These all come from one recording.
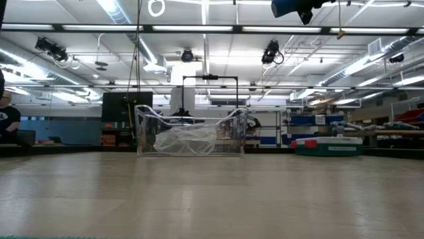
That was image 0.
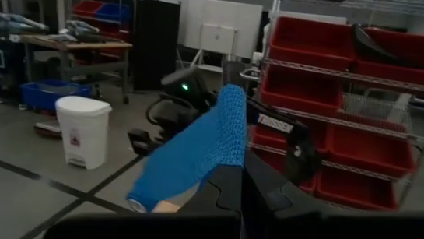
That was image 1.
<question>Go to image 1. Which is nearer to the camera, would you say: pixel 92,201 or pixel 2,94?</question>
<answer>Pixel 92,201.</answer>
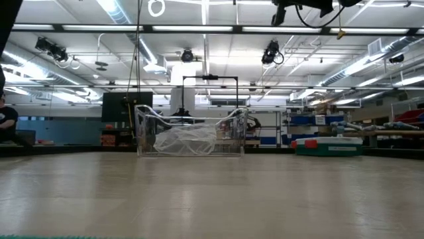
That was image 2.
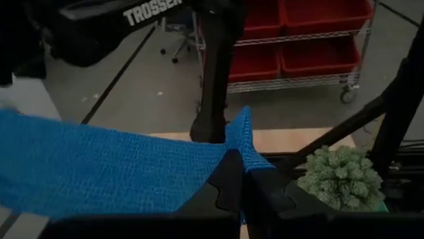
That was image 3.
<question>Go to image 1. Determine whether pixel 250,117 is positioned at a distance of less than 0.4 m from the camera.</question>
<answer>Nope.</answer>
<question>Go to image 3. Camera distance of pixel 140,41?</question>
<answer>3.89 m.</answer>
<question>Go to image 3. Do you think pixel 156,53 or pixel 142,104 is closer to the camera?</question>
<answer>Pixel 142,104.</answer>
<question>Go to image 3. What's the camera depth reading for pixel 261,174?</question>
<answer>0.08 m.</answer>
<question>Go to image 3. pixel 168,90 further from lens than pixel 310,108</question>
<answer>Yep.</answer>
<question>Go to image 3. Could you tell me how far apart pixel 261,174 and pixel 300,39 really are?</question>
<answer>1.86 m.</answer>
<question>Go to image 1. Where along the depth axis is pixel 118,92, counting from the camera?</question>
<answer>4.94 m.</answer>
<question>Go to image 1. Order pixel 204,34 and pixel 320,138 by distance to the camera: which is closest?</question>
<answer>Pixel 320,138.</answer>
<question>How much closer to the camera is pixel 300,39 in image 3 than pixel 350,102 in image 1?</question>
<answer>0.30 m.</answer>
